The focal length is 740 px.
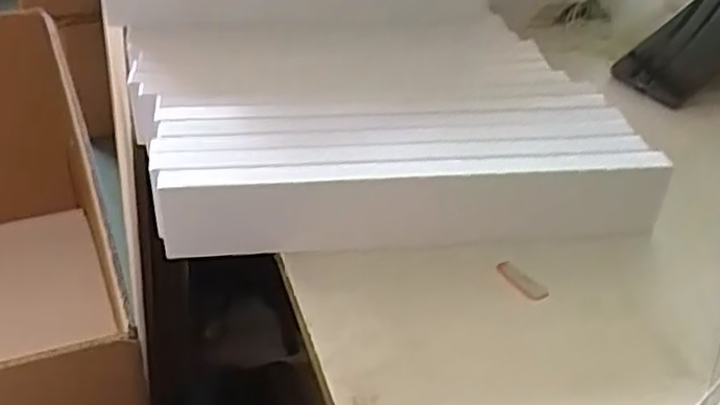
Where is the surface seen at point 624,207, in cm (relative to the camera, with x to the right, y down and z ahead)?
(15.9, 0.3, 44.6)

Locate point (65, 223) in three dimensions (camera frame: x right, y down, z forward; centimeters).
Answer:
(-40.9, 3.0, 102.9)

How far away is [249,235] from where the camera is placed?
0.431 m

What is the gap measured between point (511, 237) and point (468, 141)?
64 millimetres

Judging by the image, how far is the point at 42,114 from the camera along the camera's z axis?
3.057ft

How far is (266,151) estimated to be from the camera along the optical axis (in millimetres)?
442

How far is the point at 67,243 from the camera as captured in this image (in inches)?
40.80

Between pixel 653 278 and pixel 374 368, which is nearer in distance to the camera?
pixel 374 368

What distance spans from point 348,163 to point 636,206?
177 millimetres

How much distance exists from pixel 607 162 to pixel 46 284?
0.870m

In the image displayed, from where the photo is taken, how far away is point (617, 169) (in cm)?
43.0

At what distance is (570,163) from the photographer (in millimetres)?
434

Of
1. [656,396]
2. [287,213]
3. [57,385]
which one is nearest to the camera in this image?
[656,396]

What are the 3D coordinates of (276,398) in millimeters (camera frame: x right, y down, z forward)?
(-103, 241, 913)

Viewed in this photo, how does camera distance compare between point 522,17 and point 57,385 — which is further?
point 522,17

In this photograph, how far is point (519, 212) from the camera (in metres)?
0.437

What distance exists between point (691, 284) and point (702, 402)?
91 mm

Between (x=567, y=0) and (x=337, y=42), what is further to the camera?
(x=567, y=0)

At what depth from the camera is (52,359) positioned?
475mm

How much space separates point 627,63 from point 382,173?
327 millimetres

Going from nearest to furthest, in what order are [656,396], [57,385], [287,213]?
[656,396]
[287,213]
[57,385]

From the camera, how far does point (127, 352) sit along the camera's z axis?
486 millimetres

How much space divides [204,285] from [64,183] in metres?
0.319
